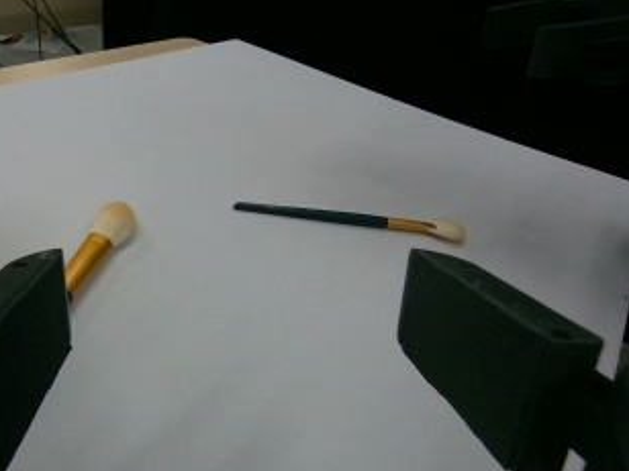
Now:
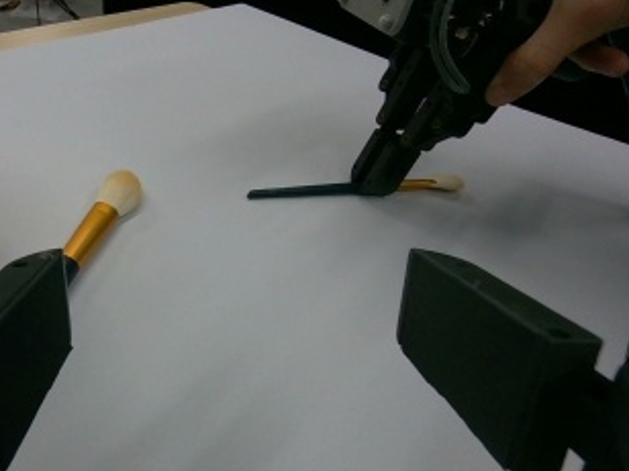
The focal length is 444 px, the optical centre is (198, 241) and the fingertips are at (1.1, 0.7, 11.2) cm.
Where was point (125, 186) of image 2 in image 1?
[120, 217]
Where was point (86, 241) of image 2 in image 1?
[81, 271]
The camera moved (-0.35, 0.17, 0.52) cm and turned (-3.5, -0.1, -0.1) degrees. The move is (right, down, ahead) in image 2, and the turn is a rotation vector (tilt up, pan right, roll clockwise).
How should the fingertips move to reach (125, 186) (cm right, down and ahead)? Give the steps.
Same point in image 1: (120, 217)
Lens distortion: small
Without the rotation = (120, 217) rotated by (3.5, 0.1, 0.1) degrees = (120, 190)
Disparity in x = 120 - 125 = -5 px, too small to triangulate
Depth by eye ~ 25.9 cm
Right of the camera = (x - centre x) * depth / focal length = (125 - 198) * 25.9 / 444 = -4.3 cm
Down from the camera = (y - centre y) * depth / focal length = (186 - 241) * 25.9 / 444 = -3.2 cm
From the fingertips = (right, down, depth) - fingertips = (-4.3, -3.2, 25.9) - (1.1, 0.7, 11.2) = (-5.4, -3.9, 14.7) cm
Between the fingers? no
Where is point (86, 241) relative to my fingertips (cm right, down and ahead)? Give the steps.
Same point in image 1: (81, 271)
Lens distortion: small
Without the rotation = (81, 271) rotated by (3.5, 0.1, 0.1) degrees = (82, 244)
Disparity in x = 82 - 86 = -4 px, too small to triangulate
Depth by eye ~ 23.0 cm
Right of the camera = (x - centre x) * depth / focal length = (86 - 198) * 23.0 / 444 = -5.8 cm
Down from the camera = (y - centre y) * depth / focal length = (241 - 241) * 23.0 / 444 = 0.0 cm
From the fingertips = (right, down, depth) - fingertips = (-5.8, 0.0, 23.0) - (1.1, 0.7, 11.2) = (-6.9, -0.7, 11.8) cm
Between the fingers? no
